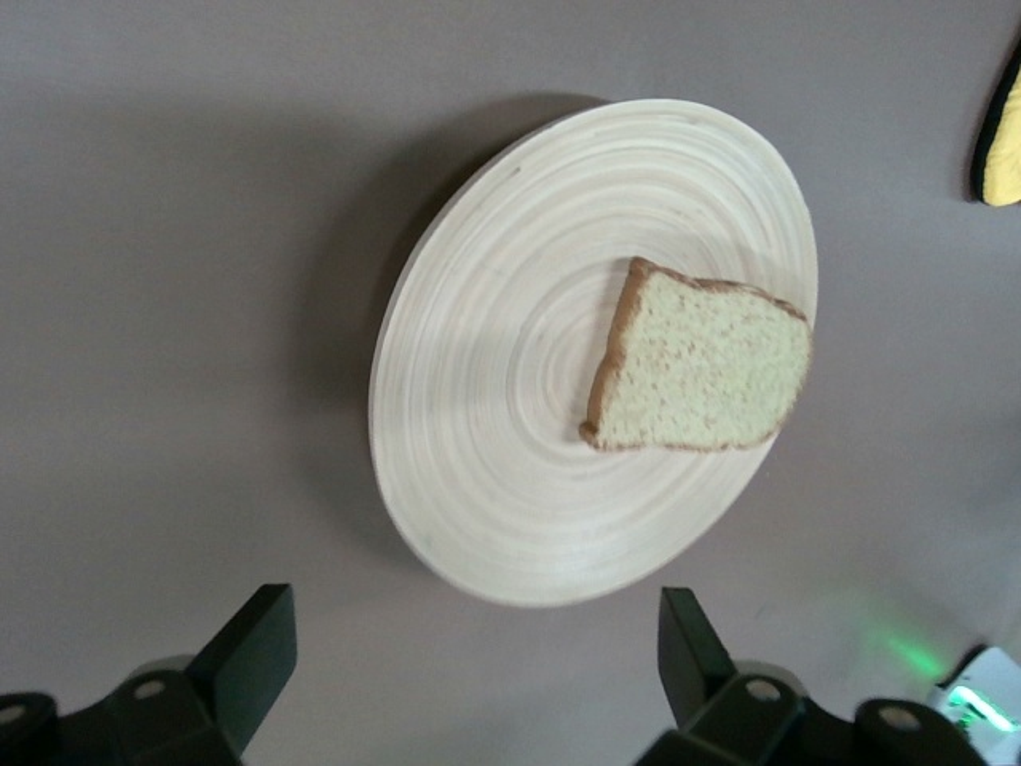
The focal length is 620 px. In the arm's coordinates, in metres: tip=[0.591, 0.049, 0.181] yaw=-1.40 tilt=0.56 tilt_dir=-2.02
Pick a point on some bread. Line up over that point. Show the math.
Bread: at (704, 367)
Going straight down, the gripper lands at: (327, 388)
Offset right in the image ≈ 0.223 m
Offset up in the image ≈ -0.020 m (as if seen from straight overhead; perspective puts the point's pixel above the landing spot)
Image right, in the arm's axes = (cos(yaw), sin(yaw)) = (cos(-1.40), sin(-1.40)) = (0.170, -0.985)
Image up, in the arm's axes = (-sin(yaw), cos(yaw)) = (0.985, 0.170)
Move = offset right · image right + offset up · image up = 0.223 · (0.170, -0.985) + (-0.020) · (0.985, 0.170) = (0.018, -0.223) m
Target = tip + move = (0.591, 0.049) + (0.018, -0.223) = (0.609, -0.174) m
Length of the move = √(0.018² + (-0.223)²) = 0.224 m
Already lined up (within 0.02 m)? 0.224 ≥ 0.02, so no
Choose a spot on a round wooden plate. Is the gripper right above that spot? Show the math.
Round wooden plate: at (533, 519)
Going straight down, the gripper lands at: (327, 388)
Offset right in the image ≈ 0.110 m
Offset up in the image ≈ -0.106 m
Image right, in the arm's axes = (cos(yaw), sin(yaw)) = (cos(-1.40), sin(-1.40)) = (0.170, -0.985)
Image up, in the arm's axes = (-sin(yaw), cos(yaw)) = (0.985, 0.170)
Move = offset right · image right + offset up · image up = 0.110 · (0.170, -0.985) + (-0.106) · (0.985, 0.170) = (-0.086, -0.126) m
Target = tip + move = (0.591, 0.049) + (-0.086, -0.126) = (0.505, -0.077) m
Length of the move = √((-0.086)² + (-0.126)²) = 0.153 m
Lined up (within 0.02 m)? 0.153 ≥ 0.02, so no
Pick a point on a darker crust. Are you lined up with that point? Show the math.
Darker crust: at (640, 270)
Going straight down, the gripper lands at: (327, 388)
Offset right in the image ≈ 0.176 m
Offset up in the image ≈ 0.045 m
Image right, in the arm's axes = (cos(yaw), sin(yaw)) = (cos(-1.40), sin(-1.40)) = (0.170, -0.985)
Image up, in the arm's axes = (-sin(yaw), cos(yaw)) = (0.985, 0.170)
Move = offset right · image right + offset up · image up = 0.176 · (0.170, -0.985) + 0.045 · (0.985, 0.170) = (0.074, -0.166) m
Target = tip + move = (0.591, 0.049) + (0.074, -0.166) = (0.665, -0.117) m
Length of the move = √(0.074² + (-0.166)²) = 0.182 m
Lined up (within 0.02 m)? 0.182 ≥ 0.02, so no
